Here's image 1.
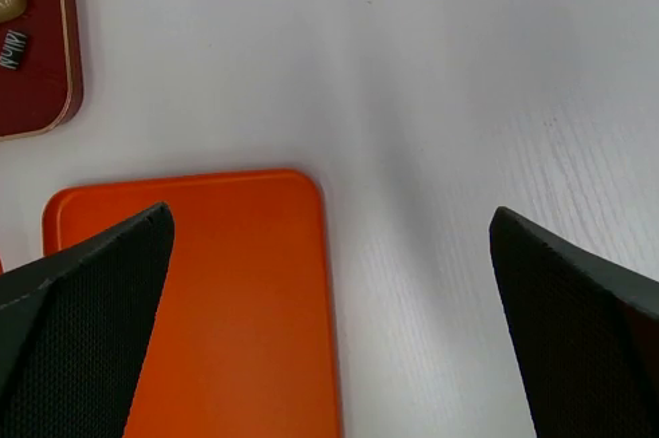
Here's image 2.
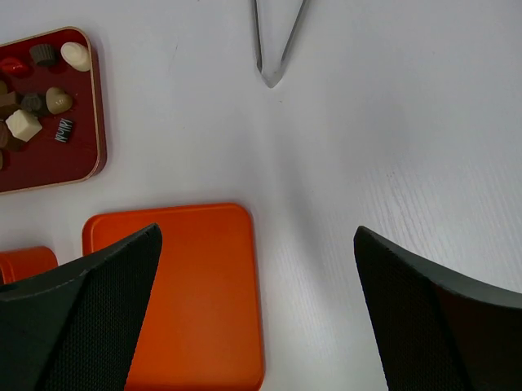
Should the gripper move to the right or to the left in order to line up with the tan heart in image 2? Left
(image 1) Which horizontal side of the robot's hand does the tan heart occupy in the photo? Left
